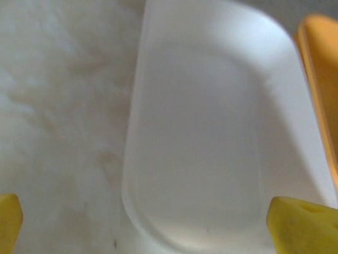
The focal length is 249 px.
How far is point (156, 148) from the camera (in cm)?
22.9
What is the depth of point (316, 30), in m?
0.321
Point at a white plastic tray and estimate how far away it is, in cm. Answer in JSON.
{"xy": [209, 122], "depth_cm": 25.9}
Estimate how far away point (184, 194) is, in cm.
21.7
